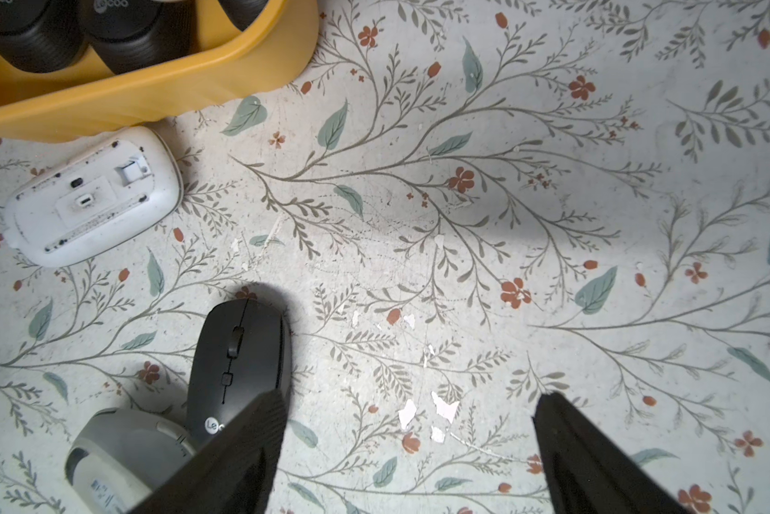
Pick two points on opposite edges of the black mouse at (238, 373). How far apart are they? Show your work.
True size ≈ 5.9 cm
Edge pixels: (191, 370), (290, 377)
Size in the image = √((290 − 191)² + (377 − 370)²) = 99 px
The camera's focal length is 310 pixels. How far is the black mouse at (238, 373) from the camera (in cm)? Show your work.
Distance from the camera = focal length × true size / size in the image = 310 × 5.9 / 99 = 18.5 cm
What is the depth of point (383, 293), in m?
0.209
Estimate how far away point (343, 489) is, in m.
0.213
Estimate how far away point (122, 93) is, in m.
0.150
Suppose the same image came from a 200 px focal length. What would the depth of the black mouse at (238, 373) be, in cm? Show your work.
Distance from the camera = focal length × true size / size in the image = 200 × 5.9 / 99 = 11.9 cm
